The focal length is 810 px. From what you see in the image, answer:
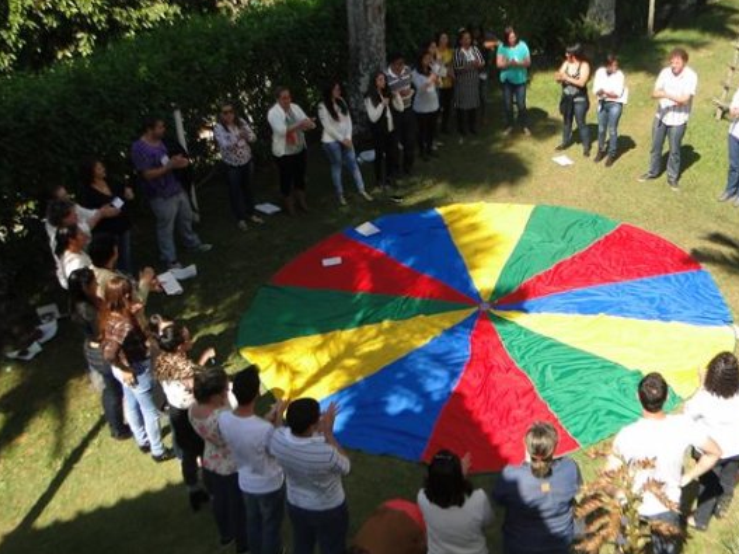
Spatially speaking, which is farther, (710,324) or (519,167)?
(519,167)

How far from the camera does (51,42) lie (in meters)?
15.3

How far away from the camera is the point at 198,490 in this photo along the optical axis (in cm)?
664

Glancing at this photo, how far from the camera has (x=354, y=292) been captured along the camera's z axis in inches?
378

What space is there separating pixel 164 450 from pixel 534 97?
10155 millimetres

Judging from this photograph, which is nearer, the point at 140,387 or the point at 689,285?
the point at 140,387

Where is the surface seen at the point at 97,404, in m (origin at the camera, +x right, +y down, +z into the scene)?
(-2.73, 1.28, 8.14)

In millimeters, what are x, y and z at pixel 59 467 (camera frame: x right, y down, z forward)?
(-2853, 1756, 7477)

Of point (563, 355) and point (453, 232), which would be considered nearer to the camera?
point (563, 355)

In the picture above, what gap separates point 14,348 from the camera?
29.2 feet

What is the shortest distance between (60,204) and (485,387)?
4.55 metres

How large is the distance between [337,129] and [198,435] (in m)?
5.78

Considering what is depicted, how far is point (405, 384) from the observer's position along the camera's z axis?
8.05 meters

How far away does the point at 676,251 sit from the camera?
9897 millimetres

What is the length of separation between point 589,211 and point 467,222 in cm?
169

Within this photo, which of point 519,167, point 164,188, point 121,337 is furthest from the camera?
point 519,167

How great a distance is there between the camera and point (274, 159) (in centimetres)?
1203

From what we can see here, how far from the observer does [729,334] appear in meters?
8.42

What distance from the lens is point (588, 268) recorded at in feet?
31.8

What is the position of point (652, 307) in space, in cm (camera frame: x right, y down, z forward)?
(313, 34, 892)

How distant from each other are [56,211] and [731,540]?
661 centimetres

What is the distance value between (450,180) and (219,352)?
16.3 feet

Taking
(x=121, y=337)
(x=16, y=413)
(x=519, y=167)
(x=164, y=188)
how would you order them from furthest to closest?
1. (x=519, y=167)
2. (x=164, y=188)
3. (x=16, y=413)
4. (x=121, y=337)
